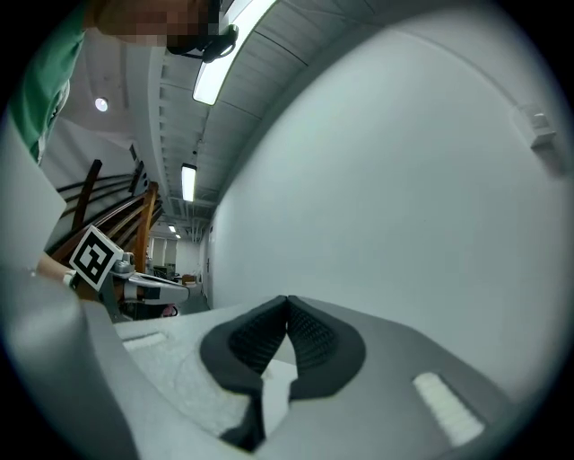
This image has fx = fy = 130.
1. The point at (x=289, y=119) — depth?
About 0.757 m.
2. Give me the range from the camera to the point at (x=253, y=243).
Looks like 0.896 m.
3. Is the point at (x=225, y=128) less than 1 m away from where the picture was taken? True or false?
false
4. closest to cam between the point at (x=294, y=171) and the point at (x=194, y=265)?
That would be the point at (x=294, y=171).
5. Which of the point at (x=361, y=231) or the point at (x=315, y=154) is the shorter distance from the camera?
The point at (x=361, y=231) is closest.
